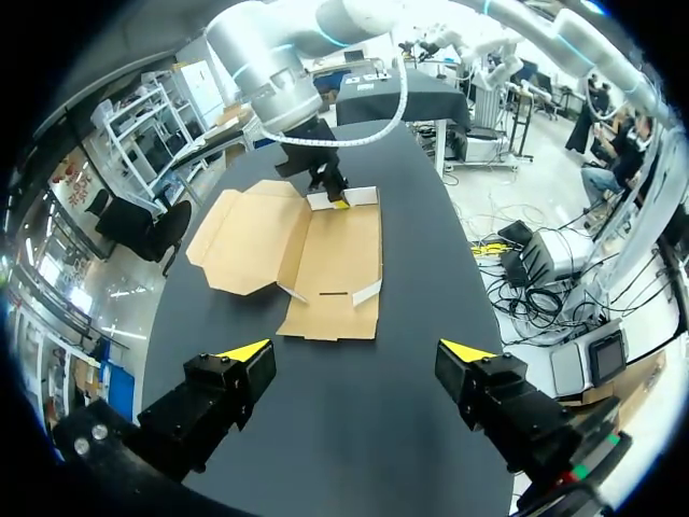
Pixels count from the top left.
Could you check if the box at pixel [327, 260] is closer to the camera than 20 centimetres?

no

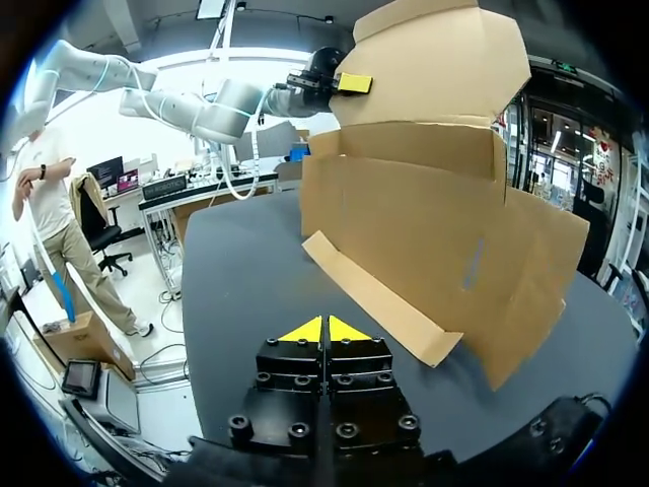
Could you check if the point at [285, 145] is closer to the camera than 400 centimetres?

yes

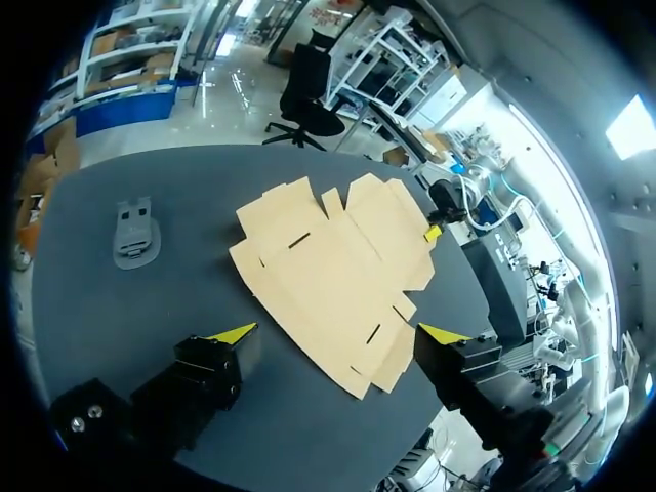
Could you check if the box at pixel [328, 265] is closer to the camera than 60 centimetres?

yes

